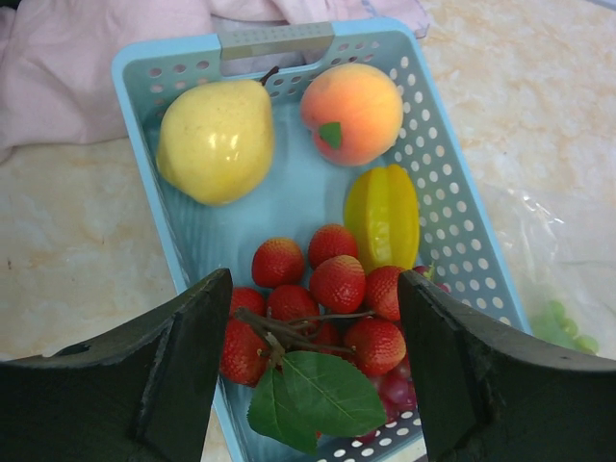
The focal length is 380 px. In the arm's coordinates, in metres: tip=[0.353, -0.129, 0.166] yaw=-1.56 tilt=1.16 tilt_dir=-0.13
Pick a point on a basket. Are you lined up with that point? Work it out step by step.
Basket: pixel (300, 196)
Where the gripper would land, going straight down: (267, 301)
Error right in the image ≈ 0.031 m
Error up in the image ≈ 0.090 m
Image right, in the arm's axes = (cos(yaw), sin(yaw)) = (cos(-1.56), sin(-1.56)) = (0.011, -1.000)
Image up, in the arm's axes = (-sin(yaw), cos(yaw)) = (1.000, 0.011)
Move = error right × image right + error up × image up = 0.031 × (0.011, -1.000) + 0.090 × (1.000, 0.011) = (0.090, -0.030) m
Goal = tip + move = (0.353, -0.129) + (0.090, -0.030) = (0.443, -0.159) m
Distance to move = √(0.090² + (-0.030)²) = 0.095 m
Lined up (within 0.02 m)? 0.095 ≥ 0.02, so no
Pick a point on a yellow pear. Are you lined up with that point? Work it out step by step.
Yellow pear: pixel (215, 154)
Where the gripper would land, going straight down: (267, 301)
Error right in the image ≈ -0.041 m
Error up in the image ≈ 0.085 m
Image right, in the arm's axes = (cos(yaw), sin(yaw)) = (cos(-1.56), sin(-1.56)) = (0.011, -1.000)
Image up, in the arm's axes = (-sin(yaw), cos(yaw)) = (1.000, 0.011)
Move = error right × image right + error up × image up = -0.041 × (0.011, -1.000) + 0.085 × (1.000, 0.011) = (0.085, 0.042) m
Goal = tip + move = (0.353, -0.129) + (0.085, 0.042) = (0.438, -0.087) m
Distance to move = √(0.085² + 0.042²) = 0.095 m
Lined up (within 0.02 m)? 0.095 ≥ 0.02, so no
